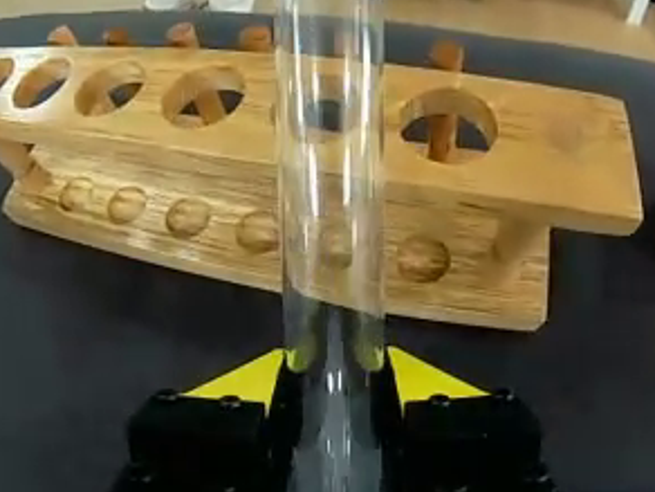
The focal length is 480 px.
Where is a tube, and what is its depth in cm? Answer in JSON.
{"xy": [326, 7], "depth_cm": 8.3}
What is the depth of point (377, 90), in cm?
8.7
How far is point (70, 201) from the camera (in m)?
0.182
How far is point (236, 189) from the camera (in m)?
0.178
